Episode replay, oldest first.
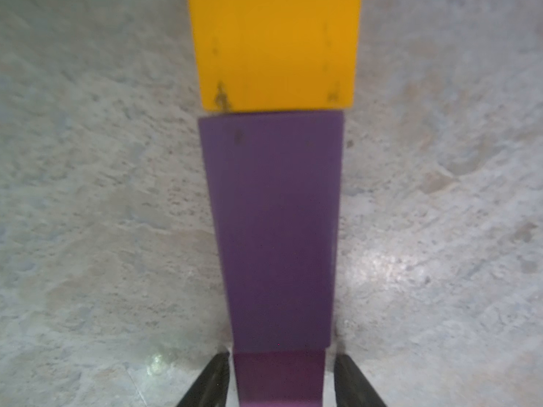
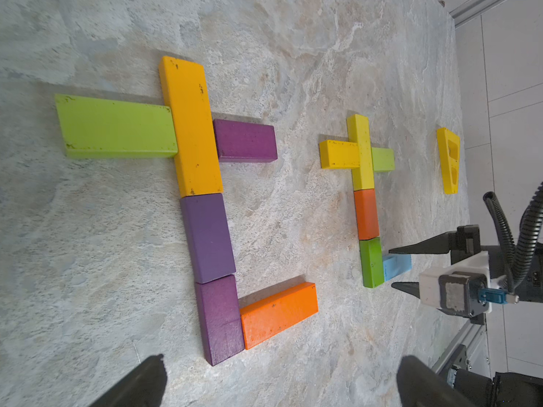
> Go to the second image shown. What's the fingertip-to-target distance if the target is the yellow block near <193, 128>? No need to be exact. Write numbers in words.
Fifteen centimetres.
